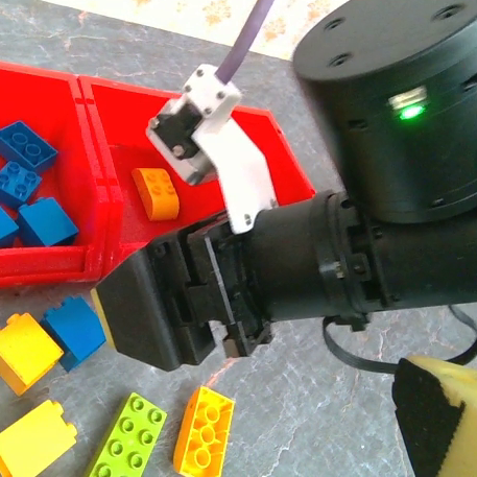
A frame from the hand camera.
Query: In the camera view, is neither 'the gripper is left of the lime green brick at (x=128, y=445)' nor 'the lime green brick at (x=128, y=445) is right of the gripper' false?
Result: no
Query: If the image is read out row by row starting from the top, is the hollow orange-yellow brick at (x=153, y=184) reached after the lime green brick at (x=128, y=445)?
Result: no
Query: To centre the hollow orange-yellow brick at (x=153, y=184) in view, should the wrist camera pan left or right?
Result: left
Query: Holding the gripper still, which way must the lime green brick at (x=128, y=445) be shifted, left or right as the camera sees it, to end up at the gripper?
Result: right
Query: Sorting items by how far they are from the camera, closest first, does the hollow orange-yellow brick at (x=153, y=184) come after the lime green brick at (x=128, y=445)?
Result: yes
